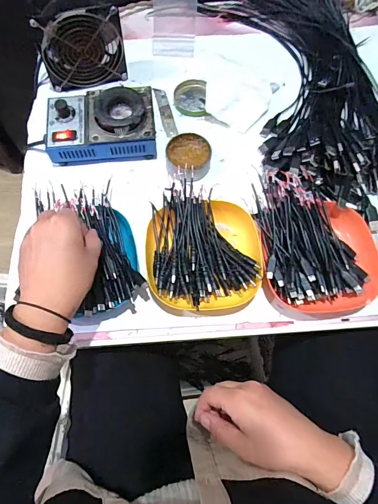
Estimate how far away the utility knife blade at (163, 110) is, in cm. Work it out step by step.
Opposite edges: (157, 88), (171, 137)
True size ≈ 7.9 cm
Size in pixels = √((171 - 157)² + (137 - 88)²) = 51 px
Focal length ≈ 350 px
Depth = focal length · true size / size in pixels = 350 · 7.9 / 51 = 54.2 cm
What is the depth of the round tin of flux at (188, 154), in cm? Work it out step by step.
Opposite edges: (188, 132), (188, 179)
True size ≈ 6.6 cm
Size in pixels = 179 - 132 = 47 px
Depth = focal length · true size / size in pixels = 350 · 6.6 / 47 = 49.1 cm
